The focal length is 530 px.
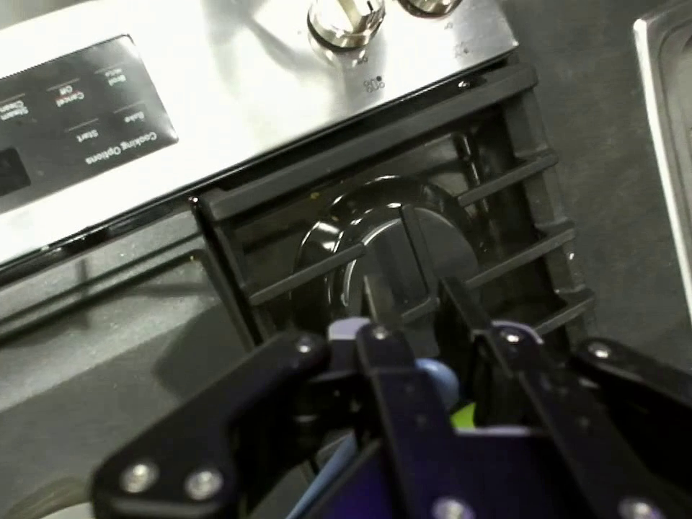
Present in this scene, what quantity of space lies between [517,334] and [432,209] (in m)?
0.294

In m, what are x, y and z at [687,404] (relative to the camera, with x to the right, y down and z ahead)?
(0.066, 0.028, 0.106)

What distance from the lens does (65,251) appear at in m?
0.323

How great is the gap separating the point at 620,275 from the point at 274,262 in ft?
1.214

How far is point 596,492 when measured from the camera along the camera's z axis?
0.243 feet

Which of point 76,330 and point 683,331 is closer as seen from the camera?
point 76,330

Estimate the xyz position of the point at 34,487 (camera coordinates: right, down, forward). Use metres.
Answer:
(-0.188, 0.137, 0.311)

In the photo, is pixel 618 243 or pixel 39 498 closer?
pixel 39 498

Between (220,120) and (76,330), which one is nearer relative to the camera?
(76,330)

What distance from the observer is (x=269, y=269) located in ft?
1.248

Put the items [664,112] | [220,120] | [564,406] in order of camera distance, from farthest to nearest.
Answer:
[664,112] → [220,120] → [564,406]

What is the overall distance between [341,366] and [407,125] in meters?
0.258

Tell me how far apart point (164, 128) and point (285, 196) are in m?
0.094

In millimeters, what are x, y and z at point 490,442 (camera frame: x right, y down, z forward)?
(26, 33, 96)

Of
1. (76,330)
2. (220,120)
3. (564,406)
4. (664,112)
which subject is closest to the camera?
(564,406)

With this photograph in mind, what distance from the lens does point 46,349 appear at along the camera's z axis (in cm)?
30.6

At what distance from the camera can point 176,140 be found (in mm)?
339

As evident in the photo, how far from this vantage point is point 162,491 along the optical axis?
0.256 ft

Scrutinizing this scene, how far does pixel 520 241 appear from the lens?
432 millimetres

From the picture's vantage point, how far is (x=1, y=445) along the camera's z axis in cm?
30.3

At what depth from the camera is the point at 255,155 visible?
13.72 inches

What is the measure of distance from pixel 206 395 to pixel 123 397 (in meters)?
0.255
